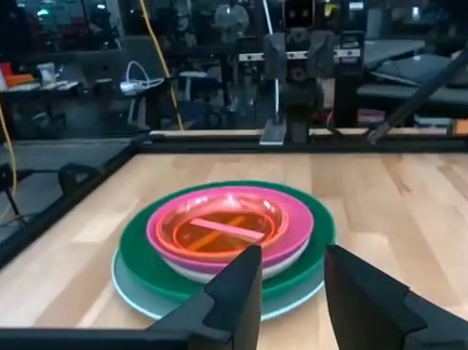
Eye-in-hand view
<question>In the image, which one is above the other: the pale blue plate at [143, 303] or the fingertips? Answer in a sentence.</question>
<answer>In the image, the fingertips are above the pale blue plate at [143, 303].</answer>
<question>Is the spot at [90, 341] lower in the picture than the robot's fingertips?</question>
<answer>Yes.</answer>
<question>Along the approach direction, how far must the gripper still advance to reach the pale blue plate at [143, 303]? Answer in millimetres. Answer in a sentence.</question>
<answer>That'd be 184 mm.</answer>
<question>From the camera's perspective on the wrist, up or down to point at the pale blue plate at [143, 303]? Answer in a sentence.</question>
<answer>Go down to aim at the pale blue plate at [143, 303].</answer>
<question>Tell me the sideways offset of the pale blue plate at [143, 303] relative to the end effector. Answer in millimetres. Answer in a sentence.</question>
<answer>It's 123 mm left.</answer>
